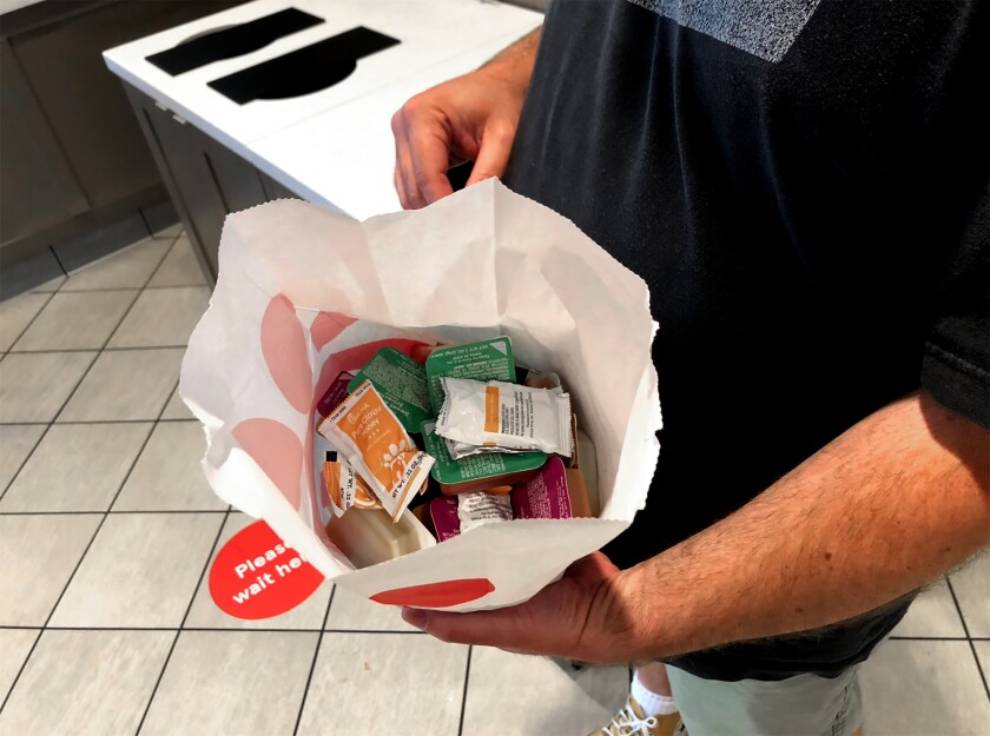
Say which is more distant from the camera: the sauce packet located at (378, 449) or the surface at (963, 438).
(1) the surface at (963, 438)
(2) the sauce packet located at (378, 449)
2

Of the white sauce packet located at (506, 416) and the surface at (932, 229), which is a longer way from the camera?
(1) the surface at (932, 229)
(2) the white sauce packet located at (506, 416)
2

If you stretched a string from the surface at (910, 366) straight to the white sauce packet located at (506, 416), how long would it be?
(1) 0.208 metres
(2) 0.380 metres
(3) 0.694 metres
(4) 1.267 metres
1

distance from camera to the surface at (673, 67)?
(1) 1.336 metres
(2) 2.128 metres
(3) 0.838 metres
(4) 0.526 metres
4

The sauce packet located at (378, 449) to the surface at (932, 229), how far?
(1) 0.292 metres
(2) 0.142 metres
1

